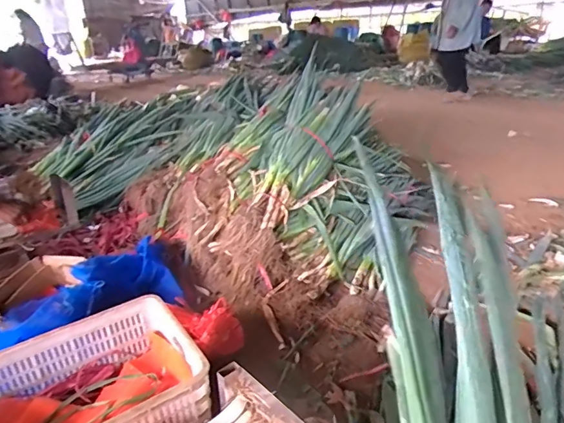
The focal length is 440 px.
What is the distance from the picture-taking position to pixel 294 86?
195.5 cm

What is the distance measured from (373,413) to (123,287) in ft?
2.850

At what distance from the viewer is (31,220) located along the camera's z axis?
1.713 m

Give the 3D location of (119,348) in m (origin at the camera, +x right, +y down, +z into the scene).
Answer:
(-0.407, 0.343, 1.095)

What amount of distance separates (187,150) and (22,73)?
726 millimetres

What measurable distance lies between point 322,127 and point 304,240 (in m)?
0.449

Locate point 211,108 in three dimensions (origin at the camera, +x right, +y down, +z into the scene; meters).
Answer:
(-0.339, -0.499, 2.123)

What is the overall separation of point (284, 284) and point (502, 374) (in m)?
1.174

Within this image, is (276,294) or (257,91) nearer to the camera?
(276,294)

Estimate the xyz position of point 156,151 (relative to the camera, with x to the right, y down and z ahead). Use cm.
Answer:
(-59.0, -28.0, 205.9)

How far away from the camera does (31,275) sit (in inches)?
57.29

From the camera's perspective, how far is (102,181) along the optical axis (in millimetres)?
2076

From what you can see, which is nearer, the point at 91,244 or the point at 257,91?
the point at 91,244

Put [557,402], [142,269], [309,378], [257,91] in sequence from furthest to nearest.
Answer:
[257,91], [142,269], [309,378], [557,402]

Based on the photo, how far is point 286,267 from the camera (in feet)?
5.322

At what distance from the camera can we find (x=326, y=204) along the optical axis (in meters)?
1.736

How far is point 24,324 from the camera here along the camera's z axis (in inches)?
47.85

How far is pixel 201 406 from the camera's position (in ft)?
2.905

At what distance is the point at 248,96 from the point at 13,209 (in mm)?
1141

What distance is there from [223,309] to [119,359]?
0.352 metres

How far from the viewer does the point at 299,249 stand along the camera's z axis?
1.670m

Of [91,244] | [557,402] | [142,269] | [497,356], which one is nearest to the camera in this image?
[497,356]

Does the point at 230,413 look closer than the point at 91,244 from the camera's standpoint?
Yes
